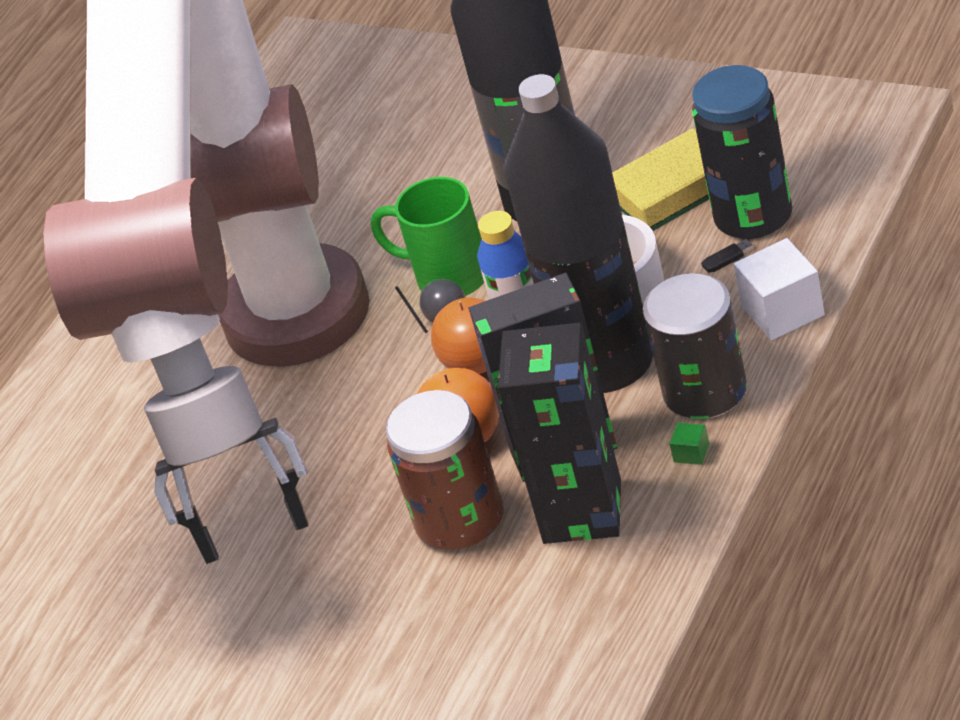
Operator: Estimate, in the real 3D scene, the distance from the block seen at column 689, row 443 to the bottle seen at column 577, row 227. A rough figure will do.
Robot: 0.2 m.
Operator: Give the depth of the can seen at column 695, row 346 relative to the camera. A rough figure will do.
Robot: 2.2 m.
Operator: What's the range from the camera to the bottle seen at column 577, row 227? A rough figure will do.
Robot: 2.1 m.
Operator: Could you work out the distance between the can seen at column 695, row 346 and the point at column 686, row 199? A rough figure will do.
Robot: 0.3 m.
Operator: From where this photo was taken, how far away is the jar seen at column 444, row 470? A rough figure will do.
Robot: 2.1 m.
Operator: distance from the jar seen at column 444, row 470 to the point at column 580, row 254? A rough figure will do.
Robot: 0.2 m.
